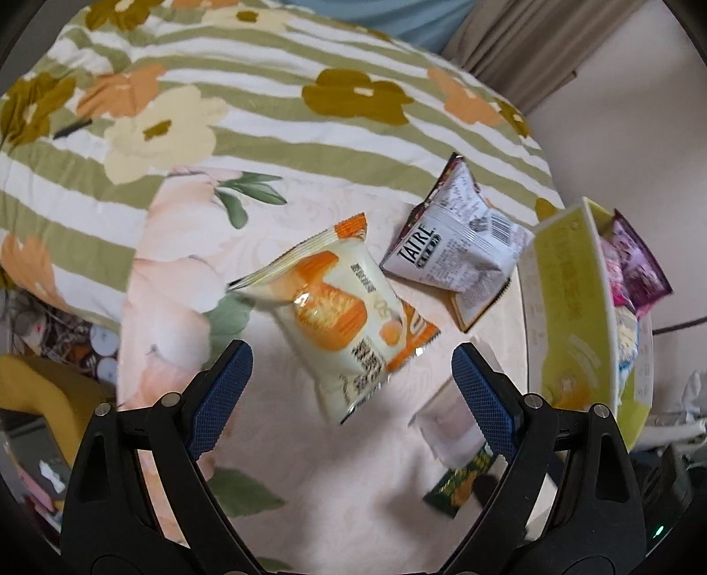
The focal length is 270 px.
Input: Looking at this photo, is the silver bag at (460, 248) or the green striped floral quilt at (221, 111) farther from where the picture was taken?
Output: the green striped floral quilt
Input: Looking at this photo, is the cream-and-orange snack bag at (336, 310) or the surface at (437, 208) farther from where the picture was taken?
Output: the surface at (437, 208)
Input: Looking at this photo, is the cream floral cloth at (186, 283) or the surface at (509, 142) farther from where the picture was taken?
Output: the surface at (509, 142)
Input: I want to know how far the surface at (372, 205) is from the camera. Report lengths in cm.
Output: 25.9 cm
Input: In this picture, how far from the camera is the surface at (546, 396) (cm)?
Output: 22.0 cm
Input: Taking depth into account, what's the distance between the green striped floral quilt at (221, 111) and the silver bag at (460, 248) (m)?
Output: 0.513 m
